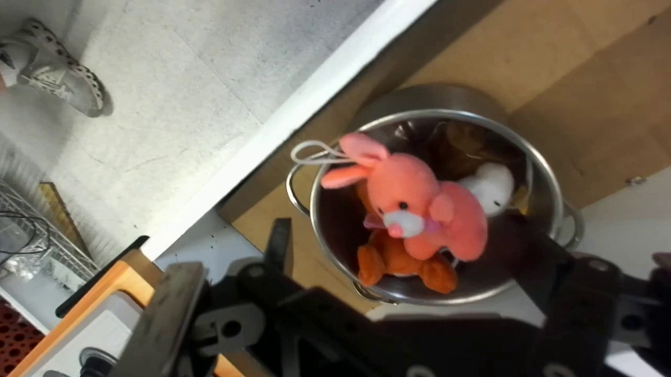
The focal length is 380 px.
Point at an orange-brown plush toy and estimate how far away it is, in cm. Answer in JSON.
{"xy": [383, 257], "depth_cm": 22.9}
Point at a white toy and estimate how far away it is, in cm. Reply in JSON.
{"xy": [490, 185], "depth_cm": 20.6}
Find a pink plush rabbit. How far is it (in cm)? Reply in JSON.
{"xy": [432, 213], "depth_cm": 18.6}
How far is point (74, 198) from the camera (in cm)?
116.6
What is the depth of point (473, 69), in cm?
20.8
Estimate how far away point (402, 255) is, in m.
0.22
